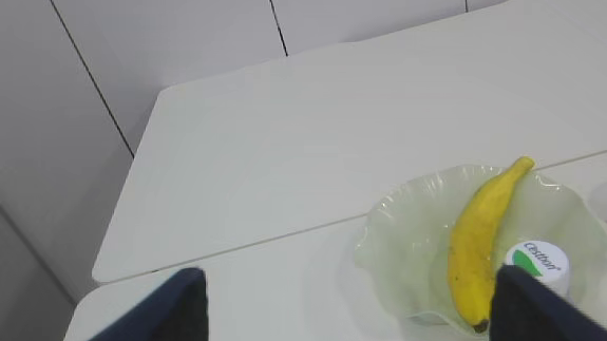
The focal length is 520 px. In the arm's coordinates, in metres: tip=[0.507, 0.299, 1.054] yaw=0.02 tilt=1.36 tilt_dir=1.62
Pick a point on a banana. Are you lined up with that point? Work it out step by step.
Banana: pixel (475, 231)
Where the gripper would land if it went straight down: below the image
Offset right in the image ≈ 0.085 m
Offset up in the image ≈ 0.289 m
Image right, in the arm's axes = (cos(yaw), sin(yaw)) = (cos(0.02), sin(0.02)) = (1.000, 0.020)
Image up, in the arm's axes = (-sin(yaw), cos(yaw)) = (-0.020, 1.000)
Move = offset right × image right + offset up × image up = 0.085 × (1.000, 0.020) + 0.289 × (-0.020, 1.000) = (0.079, 0.291) m
New position = tip + move = (0.507, 0.299) + (0.079, 0.291) = (0.586, 0.590) m
Distance to move = √(0.079² + 0.291²) = 0.302 m
Lined up (within 0.02 m)? 0.302 ≥ 0.02, so no
